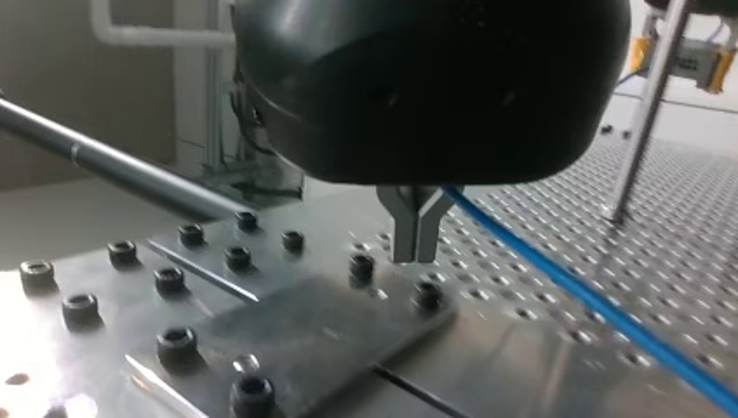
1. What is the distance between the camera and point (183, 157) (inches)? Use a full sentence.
Looking through the camera, point (183, 157) is about 98 inches away.
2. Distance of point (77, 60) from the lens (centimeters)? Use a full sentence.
Point (77, 60) has a depth from the camera of 213 centimeters.
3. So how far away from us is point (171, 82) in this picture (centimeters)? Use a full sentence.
Relative to the camera, point (171, 82) sits at a depth of 245 centimeters.
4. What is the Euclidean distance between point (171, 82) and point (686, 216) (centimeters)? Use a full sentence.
A straight line from point (171, 82) to point (686, 216) would be 248 centimeters long.
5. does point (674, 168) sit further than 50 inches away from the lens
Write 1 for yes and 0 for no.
0
